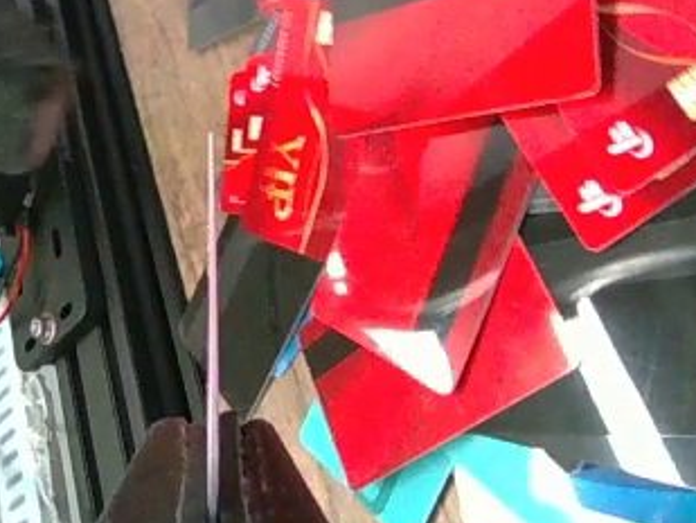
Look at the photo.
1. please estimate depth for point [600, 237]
22.2cm
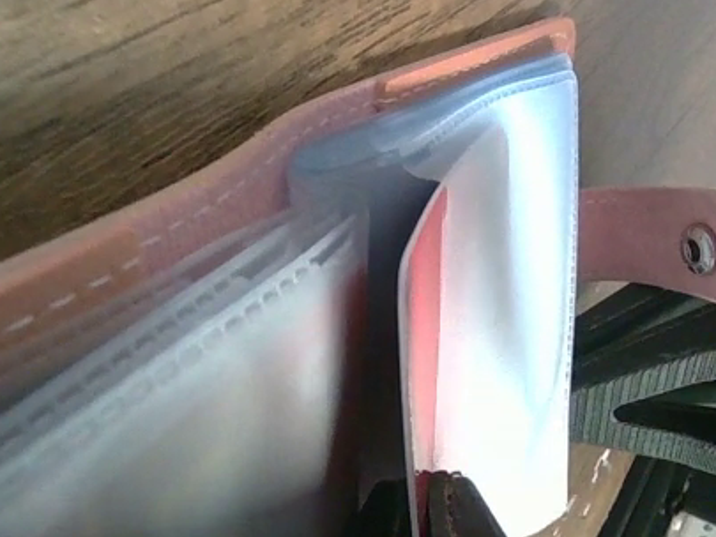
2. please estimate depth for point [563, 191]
12.4cm
